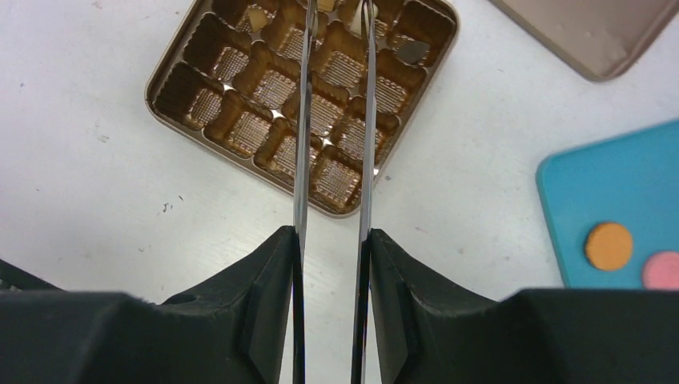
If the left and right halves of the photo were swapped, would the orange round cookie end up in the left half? yes
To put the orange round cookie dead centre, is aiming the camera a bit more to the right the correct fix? yes
